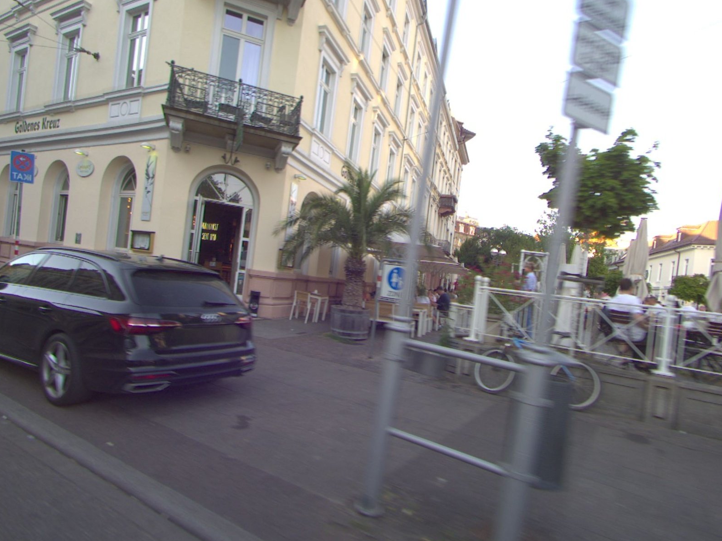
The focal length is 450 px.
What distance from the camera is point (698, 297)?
21.3 metres

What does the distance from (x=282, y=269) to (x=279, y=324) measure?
187 centimetres

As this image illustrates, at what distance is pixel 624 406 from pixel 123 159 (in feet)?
42.6

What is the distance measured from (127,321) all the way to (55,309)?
100cm

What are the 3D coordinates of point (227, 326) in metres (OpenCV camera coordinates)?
(-1.37, 0.56, 4.59)

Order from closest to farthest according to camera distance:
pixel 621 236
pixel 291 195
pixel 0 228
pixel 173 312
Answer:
pixel 173 312 → pixel 621 236 → pixel 291 195 → pixel 0 228

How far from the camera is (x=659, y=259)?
179 feet

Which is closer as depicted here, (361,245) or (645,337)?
(645,337)

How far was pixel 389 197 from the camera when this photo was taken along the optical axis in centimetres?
1052

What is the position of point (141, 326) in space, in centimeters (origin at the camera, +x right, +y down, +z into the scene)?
(-190, 47, 391)

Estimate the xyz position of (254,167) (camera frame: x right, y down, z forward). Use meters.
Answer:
(-2.83, -2.62, 12.05)

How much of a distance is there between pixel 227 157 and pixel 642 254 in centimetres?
1490

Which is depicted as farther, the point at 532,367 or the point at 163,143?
the point at 163,143

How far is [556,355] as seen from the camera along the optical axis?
8.17 feet

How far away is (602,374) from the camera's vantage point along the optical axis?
5.77 m

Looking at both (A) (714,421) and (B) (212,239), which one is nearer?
(A) (714,421)

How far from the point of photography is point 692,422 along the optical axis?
5.23 metres

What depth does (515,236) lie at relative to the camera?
61208 mm

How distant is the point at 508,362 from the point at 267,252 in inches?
303

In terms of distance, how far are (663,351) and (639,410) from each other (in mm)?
763

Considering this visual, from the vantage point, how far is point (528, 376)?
6280mm

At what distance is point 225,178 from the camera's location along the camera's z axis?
12.8 m

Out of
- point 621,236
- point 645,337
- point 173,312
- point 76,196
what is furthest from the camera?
point 76,196
